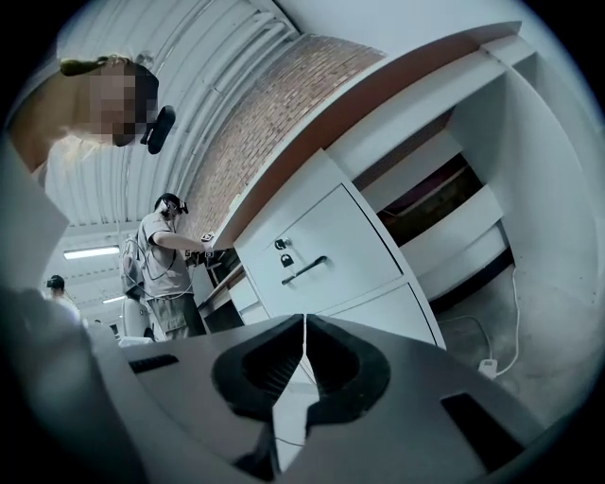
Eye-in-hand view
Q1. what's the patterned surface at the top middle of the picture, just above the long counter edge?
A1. a brick wall

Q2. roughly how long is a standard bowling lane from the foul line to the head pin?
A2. it's about 60 feet, or a little over 18 meters.

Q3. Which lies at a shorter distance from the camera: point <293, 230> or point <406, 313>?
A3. point <406, 313>

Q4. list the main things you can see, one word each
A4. gripper, drawer, padlock, shelves, counter, people, backpack, cable, ceiling, light

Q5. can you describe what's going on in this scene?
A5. it's a tilted fisheye view from a gripper in a room with a white ribbed ceiling and a long white counter with drawers and open shelves. a person wearing gear on their head stands at the counter further along, and someone else leans in close at the upper left with their face blurred out. another person is partly visible in the background on the left.

